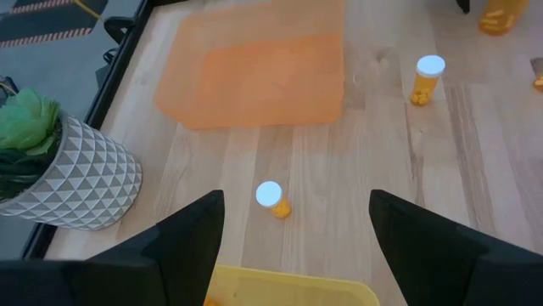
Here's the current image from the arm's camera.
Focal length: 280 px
**Can you tell me whether the surface at (75, 109) or the surface at (181, 99) is closer to the camera?**
the surface at (181, 99)

**depth of the surface at (307, 214)
A rough figure will do.**
0.32 m

**How far does the camera sit from the surface at (289, 105)? A rough figure will do.**
0.33 m

